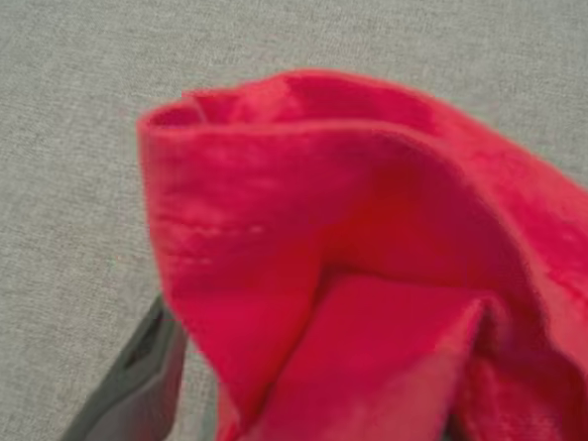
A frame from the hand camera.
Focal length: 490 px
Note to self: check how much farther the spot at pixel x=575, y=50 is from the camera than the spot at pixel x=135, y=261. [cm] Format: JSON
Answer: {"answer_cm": 4.4}
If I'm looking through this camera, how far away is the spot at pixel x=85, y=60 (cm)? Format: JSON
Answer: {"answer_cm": 21.0}
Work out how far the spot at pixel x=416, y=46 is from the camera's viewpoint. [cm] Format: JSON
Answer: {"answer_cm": 21.3}
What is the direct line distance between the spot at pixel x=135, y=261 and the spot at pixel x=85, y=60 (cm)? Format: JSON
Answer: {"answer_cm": 9.9}
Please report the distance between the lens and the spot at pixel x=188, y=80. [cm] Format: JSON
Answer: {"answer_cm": 20.4}
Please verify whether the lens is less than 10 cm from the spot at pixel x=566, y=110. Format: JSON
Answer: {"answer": false}
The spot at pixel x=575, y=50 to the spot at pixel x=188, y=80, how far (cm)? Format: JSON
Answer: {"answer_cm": 15.7}
